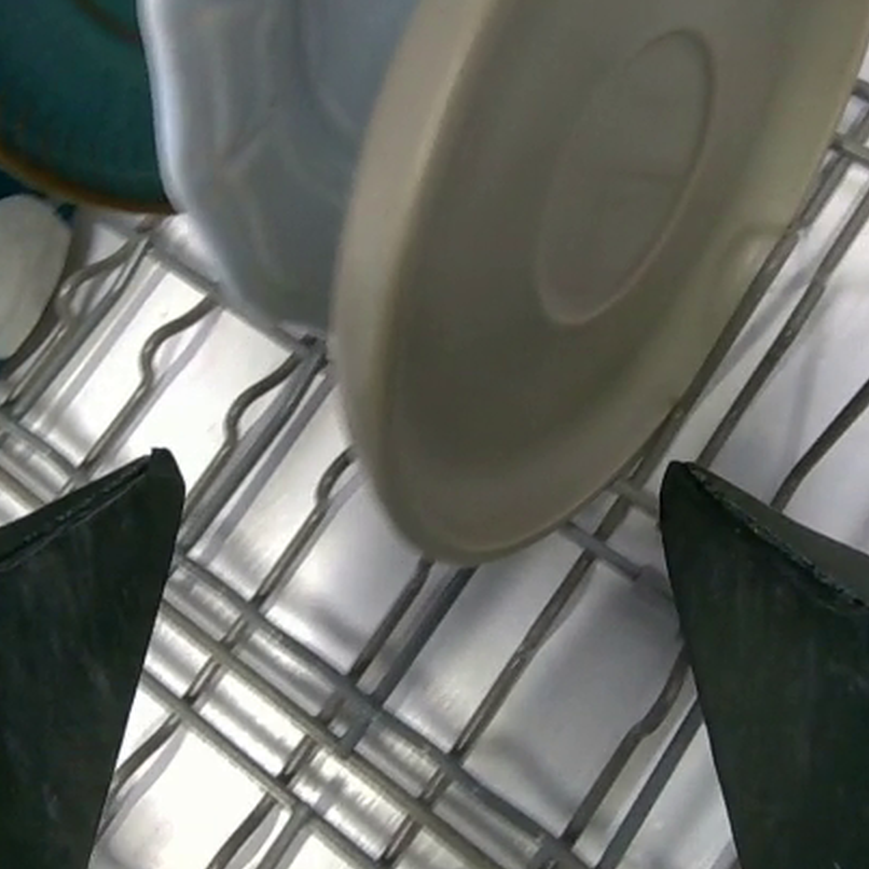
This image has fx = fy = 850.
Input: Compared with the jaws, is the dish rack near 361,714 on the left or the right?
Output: With respect to the fingers, the dish rack near 361,714 is located on the left.
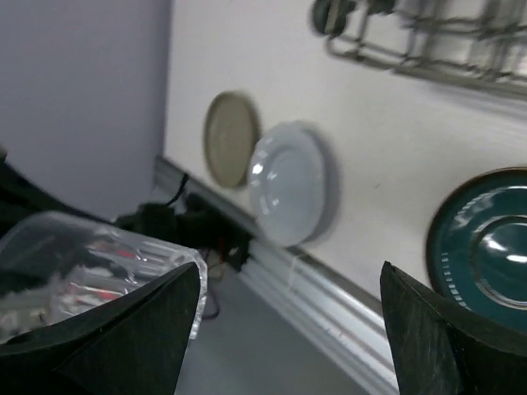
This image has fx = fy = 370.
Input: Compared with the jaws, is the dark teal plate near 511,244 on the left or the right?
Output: With respect to the fingers, the dark teal plate near 511,244 is located on the right.
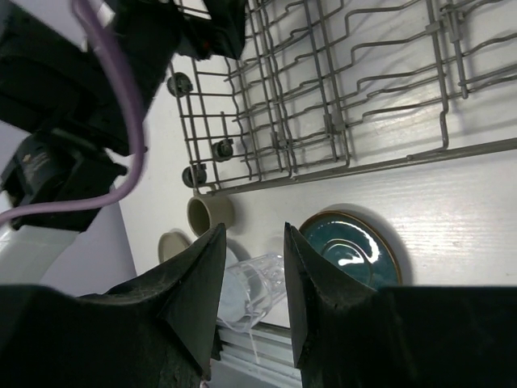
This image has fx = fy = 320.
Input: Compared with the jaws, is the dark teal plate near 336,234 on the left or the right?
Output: With respect to the fingers, the dark teal plate near 336,234 is located on the right.
